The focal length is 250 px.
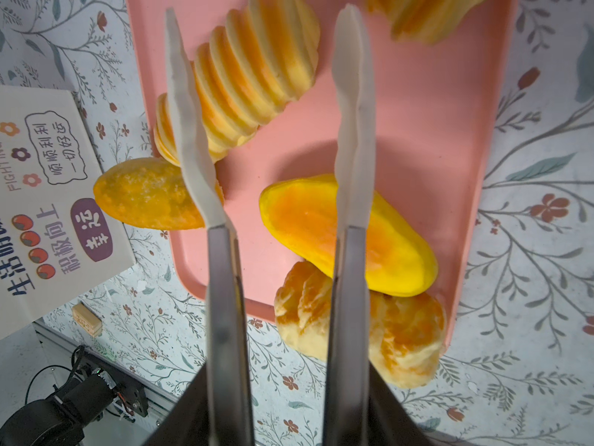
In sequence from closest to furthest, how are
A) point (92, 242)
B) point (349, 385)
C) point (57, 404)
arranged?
point (349, 385)
point (92, 242)
point (57, 404)

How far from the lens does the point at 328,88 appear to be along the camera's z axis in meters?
0.171

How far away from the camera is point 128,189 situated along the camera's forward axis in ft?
0.660

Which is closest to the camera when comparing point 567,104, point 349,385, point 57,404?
point 349,385

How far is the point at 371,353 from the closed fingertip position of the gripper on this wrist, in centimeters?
7.7

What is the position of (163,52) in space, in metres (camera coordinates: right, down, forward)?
(-0.119, -0.142, 0.213)

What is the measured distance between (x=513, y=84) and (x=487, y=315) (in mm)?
137

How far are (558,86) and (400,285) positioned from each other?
0.411 ft

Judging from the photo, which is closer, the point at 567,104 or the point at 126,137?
the point at 567,104

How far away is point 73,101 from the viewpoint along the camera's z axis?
0.280m

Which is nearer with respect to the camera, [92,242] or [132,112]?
[132,112]

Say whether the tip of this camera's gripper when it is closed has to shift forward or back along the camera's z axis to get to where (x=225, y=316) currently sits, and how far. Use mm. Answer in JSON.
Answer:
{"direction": "back", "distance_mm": 25}

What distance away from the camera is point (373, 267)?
14.8 centimetres

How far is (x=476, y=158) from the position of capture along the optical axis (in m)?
0.147

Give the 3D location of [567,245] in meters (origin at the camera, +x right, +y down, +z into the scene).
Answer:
(0.156, 0.012, 0.149)

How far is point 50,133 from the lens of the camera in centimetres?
25.9

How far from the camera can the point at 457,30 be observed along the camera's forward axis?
13.6cm

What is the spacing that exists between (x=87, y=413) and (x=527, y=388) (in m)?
0.600

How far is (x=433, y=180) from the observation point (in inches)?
6.41

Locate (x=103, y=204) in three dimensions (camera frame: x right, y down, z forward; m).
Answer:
(-0.167, -0.015, 0.208)

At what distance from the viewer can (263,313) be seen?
25.1 centimetres

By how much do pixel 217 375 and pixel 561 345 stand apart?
0.216m

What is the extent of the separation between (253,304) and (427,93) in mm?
224

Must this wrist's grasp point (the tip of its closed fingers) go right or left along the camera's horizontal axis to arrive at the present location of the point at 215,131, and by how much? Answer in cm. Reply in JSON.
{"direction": "left", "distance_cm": 5.2}

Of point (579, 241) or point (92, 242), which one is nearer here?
point (579, 241)

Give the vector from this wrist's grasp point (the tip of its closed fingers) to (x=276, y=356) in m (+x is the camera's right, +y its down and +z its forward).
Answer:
(-0.018, 0.089, 0.180)

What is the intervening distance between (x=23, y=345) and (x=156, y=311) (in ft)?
1.790
